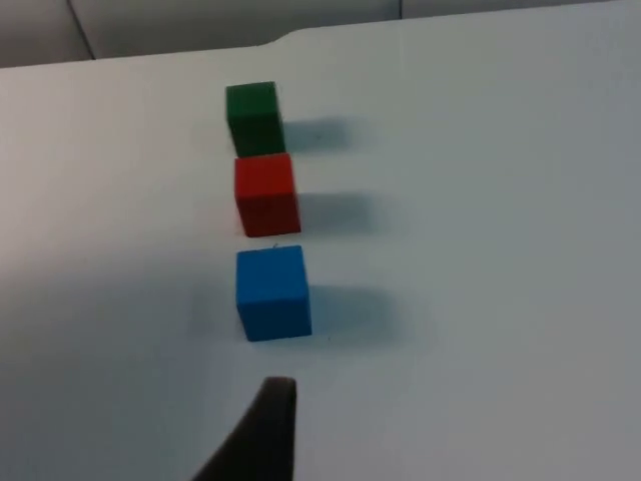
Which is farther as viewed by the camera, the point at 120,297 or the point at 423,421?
the point at 120,297

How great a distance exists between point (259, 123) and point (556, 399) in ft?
1.058

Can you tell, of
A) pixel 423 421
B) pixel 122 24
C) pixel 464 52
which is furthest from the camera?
pixel 122 24

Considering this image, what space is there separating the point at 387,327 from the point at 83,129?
1.231 ft

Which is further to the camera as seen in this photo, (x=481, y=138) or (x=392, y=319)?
(x=481, y=138)

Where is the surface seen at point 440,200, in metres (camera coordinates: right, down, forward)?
(0.104, -0.049, 0.526)

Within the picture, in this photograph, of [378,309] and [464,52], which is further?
[464,52]

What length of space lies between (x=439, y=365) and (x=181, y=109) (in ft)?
1.223

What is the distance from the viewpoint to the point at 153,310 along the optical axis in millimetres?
478

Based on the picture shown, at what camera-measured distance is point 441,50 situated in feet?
2.170

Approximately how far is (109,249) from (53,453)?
0.174 m

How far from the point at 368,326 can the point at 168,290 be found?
0.533 feet

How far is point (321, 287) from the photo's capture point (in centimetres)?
47.8

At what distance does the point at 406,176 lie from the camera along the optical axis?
0.548 meters

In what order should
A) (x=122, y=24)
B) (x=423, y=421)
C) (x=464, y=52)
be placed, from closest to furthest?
(x=423, y=421) → (x=464, y=52) → (x=122, y=24)

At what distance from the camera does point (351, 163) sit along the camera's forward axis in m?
0.562

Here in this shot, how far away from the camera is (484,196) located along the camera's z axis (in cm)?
52.6

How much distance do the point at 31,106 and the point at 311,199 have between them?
1.080ft

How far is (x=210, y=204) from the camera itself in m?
0.542

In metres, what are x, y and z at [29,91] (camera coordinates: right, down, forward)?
(-0.310, -0.177, 0.658)

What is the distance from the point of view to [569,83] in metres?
0.611

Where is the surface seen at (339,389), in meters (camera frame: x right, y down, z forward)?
(0.014, 0.092, 0.424)

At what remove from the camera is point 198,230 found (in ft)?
1.721
